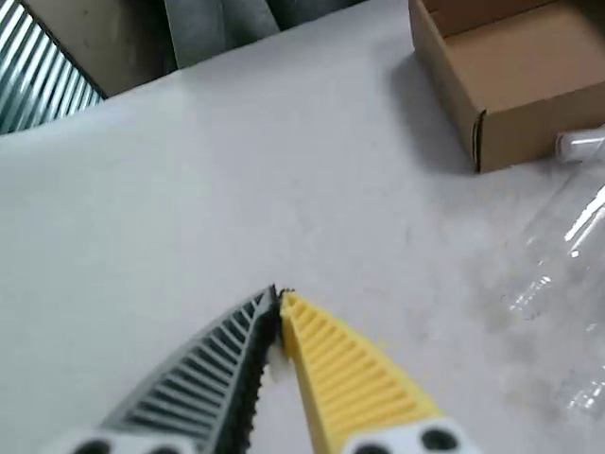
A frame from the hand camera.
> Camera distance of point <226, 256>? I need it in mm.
I'd say 319 millimetres.
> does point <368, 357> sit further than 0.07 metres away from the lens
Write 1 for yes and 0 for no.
1
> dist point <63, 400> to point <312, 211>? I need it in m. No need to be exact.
roughly 0.22 metres
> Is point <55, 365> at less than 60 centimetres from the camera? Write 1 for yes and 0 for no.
1
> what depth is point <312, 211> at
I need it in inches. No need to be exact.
13 inches.
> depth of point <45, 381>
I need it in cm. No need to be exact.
The depth is 31 centimetres.
